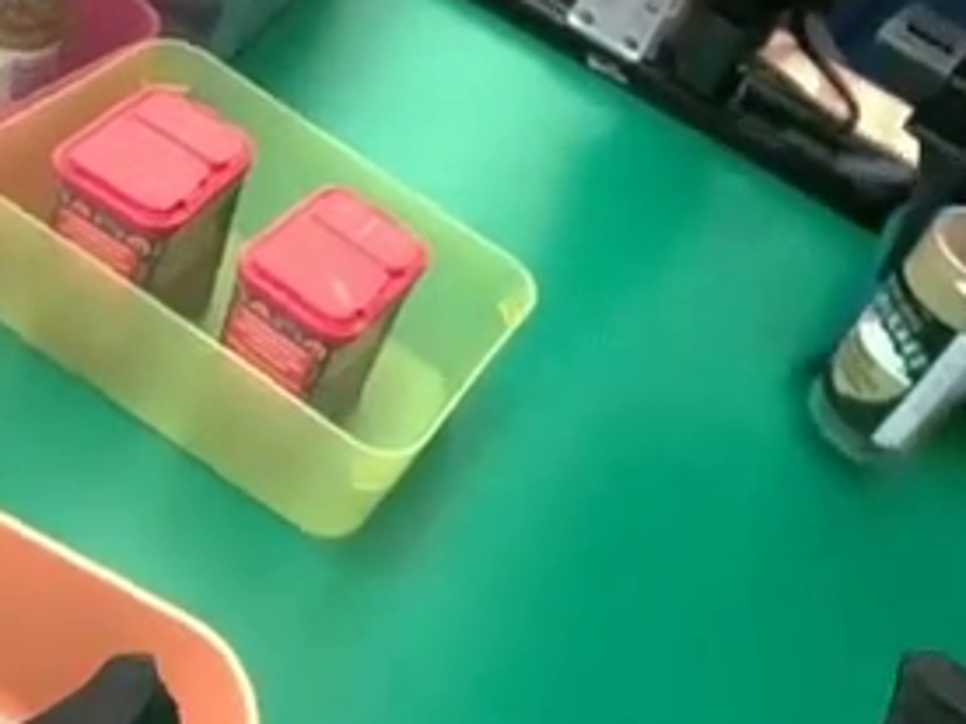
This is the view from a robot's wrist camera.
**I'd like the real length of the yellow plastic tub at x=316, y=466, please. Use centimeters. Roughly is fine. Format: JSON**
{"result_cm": 20}

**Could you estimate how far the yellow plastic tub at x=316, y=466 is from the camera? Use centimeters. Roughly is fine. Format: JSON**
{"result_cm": 39}

